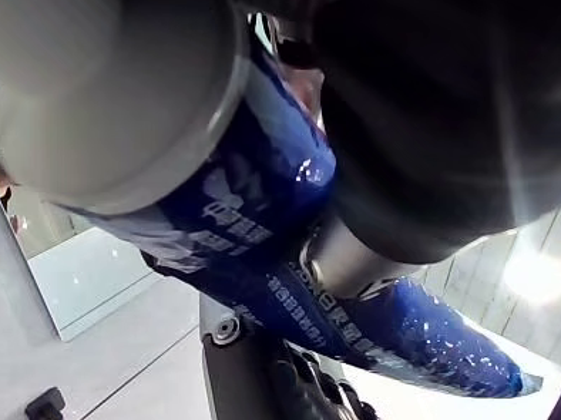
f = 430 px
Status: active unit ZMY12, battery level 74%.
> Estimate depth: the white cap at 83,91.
6.5 cm
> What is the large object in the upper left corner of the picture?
It is a smooth, rounded white part that resembles a cap.
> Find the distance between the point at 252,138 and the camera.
7.7 cm
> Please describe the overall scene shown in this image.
The view is a cluttered close-up dominated by shiny blue packaging with pale printed lettering, alongside a large, smooth white rounded part and a dark rounded part. Pale panelled surfaces are visible behind them, and a bright glare appears on one side.
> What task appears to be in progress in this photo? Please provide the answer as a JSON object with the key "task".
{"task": "handling blue packaged items close to the gripper"}
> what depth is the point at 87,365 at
78.2 cm
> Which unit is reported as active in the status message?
Unit ZMY12
